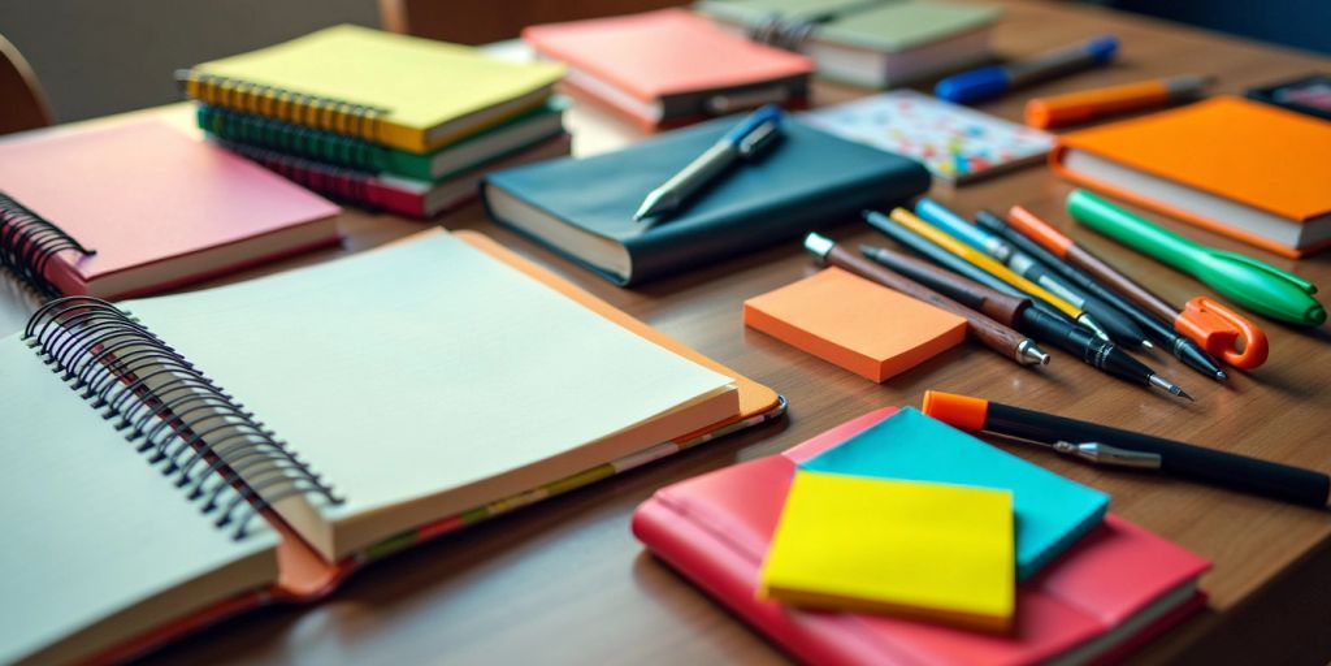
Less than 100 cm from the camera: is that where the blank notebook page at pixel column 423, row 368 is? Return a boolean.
True
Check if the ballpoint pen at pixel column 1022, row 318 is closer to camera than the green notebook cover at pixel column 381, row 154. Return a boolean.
True
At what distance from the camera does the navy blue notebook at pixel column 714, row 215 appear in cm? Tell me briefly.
Roughly 78.0 cm from the viewpoint.
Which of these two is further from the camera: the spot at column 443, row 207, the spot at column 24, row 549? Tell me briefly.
The spot at column 443, row 207, by depth.
